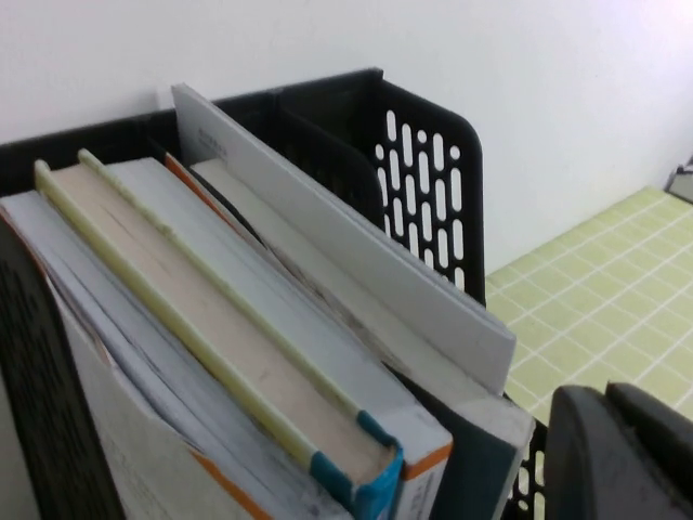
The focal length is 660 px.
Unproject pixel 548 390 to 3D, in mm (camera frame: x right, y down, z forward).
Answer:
(170, 106, 563)

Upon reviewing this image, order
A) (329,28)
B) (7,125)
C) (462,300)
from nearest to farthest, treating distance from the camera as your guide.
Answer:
(462,300), (7,125), (329,28)

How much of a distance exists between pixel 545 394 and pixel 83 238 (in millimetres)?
438

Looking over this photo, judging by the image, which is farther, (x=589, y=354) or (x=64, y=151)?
(x=589, y=354)

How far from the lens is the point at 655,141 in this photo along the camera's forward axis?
2.656ft

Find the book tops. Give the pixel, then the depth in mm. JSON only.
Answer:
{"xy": [218, 359], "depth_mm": 179}

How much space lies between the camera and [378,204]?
0.331 metres

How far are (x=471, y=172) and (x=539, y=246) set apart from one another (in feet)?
1.315

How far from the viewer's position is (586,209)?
779 mm

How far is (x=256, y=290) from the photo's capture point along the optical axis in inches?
8.07

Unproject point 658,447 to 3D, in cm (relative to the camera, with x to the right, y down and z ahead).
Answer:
(4.3, 2.5, 9.2)

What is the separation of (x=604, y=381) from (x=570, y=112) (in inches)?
9.96

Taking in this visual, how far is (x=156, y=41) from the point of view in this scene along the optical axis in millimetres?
320

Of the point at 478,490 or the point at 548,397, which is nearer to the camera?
the point at 478,490

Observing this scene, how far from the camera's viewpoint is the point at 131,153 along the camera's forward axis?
0.327m

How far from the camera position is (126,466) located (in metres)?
0.225

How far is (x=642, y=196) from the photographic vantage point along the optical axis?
0.877 meters

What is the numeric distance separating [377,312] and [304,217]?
52 mm
